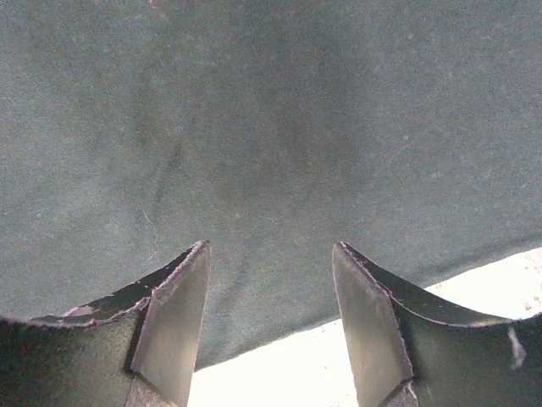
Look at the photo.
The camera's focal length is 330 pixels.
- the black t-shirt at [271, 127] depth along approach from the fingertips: 0.05 m
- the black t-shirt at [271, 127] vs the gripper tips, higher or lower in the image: higher
